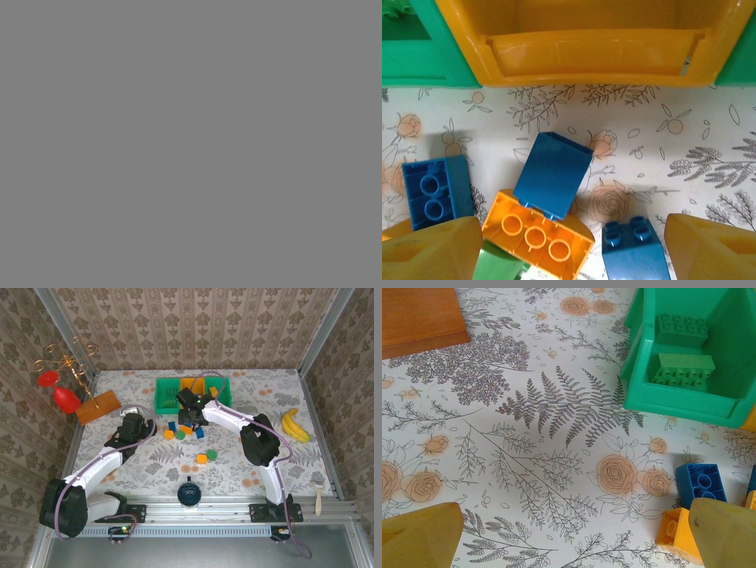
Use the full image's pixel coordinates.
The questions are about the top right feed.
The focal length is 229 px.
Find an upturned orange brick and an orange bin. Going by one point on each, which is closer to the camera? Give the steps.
Upturned orange brick: pixel (537, 240), depth: about 13.8 cm
Orange bin: pixel (592, 52), depth: about 10.6 cm
Comparison: 10.6 < 13.8
Answer: orange bin
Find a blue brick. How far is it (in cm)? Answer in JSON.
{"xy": [553, 175], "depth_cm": 12.2}
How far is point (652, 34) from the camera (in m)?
0.097
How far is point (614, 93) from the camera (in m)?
0.146
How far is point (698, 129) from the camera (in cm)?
14.0
